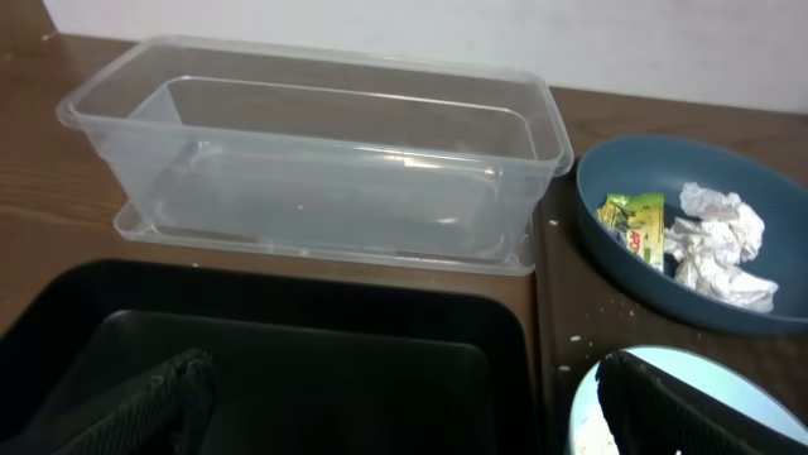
<question>Give the white tissue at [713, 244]'s location relative to the fingertip point as (x, y, z) in cm; axes follow the camera with x right, y down, z forward.</question>
<answer>[22.7, -2.2, 20.4]</answer>
